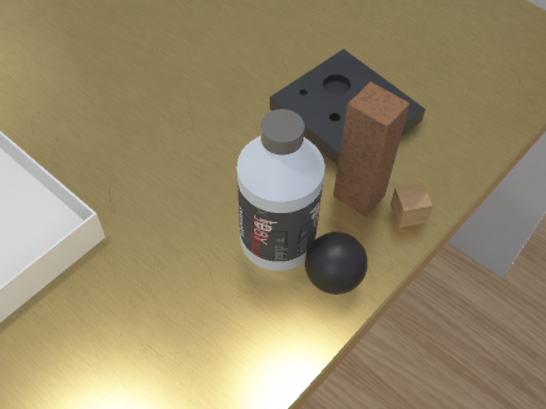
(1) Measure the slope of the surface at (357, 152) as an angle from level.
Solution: About 90°.
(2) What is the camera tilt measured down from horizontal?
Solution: About 54°.
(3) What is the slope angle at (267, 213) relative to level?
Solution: About 90°.
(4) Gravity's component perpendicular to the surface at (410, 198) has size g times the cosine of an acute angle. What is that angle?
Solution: About 0°.
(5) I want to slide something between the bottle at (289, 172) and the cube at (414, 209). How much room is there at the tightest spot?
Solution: About 7 cm.
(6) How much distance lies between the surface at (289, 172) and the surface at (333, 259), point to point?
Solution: About 8 cm.
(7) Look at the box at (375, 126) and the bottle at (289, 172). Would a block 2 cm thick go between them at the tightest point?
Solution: Yes.
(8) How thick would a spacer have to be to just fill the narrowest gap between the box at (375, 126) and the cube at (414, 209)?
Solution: About 1 cm.
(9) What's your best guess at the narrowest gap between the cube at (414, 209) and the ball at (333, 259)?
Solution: About 5 cm.
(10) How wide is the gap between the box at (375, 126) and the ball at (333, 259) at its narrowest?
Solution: About 4 cm.
